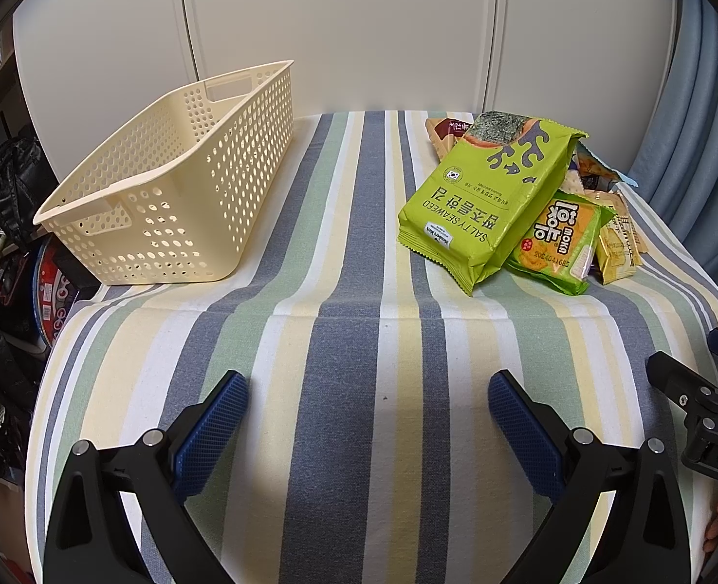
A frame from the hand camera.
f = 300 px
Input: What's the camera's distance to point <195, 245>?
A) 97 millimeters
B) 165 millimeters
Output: B
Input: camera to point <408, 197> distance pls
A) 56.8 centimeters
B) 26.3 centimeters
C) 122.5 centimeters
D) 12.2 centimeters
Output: B
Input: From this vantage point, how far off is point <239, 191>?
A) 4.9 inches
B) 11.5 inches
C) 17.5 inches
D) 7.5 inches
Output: D
